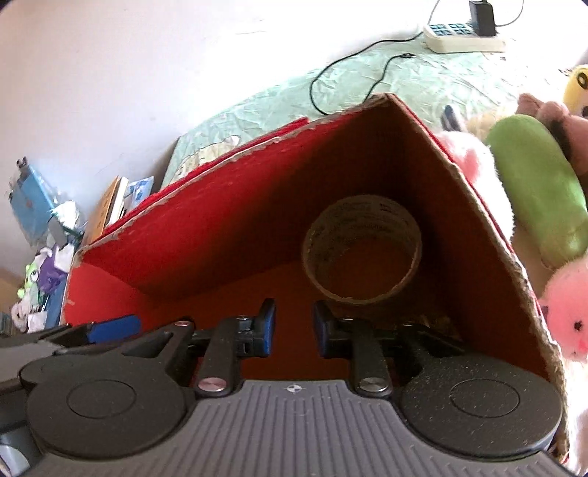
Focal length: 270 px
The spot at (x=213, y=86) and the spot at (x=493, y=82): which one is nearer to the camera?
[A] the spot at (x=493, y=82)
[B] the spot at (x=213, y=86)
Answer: [A]
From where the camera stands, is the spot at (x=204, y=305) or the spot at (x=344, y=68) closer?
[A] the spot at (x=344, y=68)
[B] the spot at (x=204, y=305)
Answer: [B]
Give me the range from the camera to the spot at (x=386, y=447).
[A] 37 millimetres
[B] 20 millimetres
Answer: [A]
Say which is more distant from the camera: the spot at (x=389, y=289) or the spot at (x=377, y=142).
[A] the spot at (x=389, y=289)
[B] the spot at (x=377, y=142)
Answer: [A]
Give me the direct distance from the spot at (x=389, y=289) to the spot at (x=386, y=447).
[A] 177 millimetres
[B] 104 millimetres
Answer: [A]
